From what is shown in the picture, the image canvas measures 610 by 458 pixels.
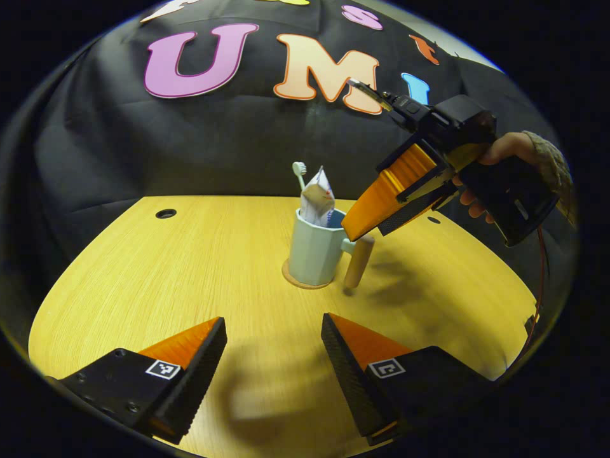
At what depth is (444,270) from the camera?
14.31 inches

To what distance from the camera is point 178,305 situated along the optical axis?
201 millimetres

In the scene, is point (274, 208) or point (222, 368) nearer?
point (222, 368)

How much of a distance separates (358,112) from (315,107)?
0.139m

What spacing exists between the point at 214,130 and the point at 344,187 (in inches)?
16.85

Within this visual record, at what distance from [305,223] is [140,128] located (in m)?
0.527

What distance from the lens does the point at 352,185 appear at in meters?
0.634

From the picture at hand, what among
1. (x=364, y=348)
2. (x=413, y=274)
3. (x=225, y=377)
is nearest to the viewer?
(x=364, y=348)

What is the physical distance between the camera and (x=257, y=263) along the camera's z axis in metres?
0.316

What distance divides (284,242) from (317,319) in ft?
0.627

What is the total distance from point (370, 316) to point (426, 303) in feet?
0.391

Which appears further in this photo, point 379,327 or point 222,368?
point 379,327

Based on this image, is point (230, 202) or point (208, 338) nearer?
point (208, 338)

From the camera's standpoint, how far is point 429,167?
120 mm

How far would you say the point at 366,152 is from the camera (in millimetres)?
583

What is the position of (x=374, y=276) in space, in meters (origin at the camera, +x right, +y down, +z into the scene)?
(0.122, 0.091, 0.329)

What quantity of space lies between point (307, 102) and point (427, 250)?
0.533 metres

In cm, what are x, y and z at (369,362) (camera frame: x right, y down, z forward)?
(3.7, 7.7, 8.0)

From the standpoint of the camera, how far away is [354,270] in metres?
0.249

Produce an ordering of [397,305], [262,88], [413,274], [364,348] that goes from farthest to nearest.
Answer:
[262,88] → [413,274] → [397,305] → [364,348]

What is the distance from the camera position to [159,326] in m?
0.164

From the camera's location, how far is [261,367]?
0.516 feet

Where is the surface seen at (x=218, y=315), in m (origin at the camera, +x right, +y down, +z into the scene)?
(-0.100, 0.119, 0.207)
